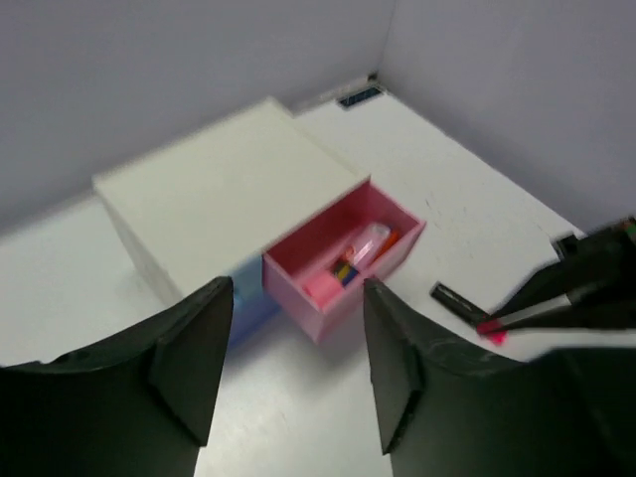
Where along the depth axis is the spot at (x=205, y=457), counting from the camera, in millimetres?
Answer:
391 millimetres
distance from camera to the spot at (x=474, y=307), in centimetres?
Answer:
49.9 centimetres
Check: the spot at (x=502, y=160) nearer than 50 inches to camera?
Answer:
yep
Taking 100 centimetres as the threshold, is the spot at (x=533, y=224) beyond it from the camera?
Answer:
nope
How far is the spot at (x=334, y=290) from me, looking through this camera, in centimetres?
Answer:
37.2 centimetres
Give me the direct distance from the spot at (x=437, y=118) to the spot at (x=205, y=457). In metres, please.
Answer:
0.708 metres
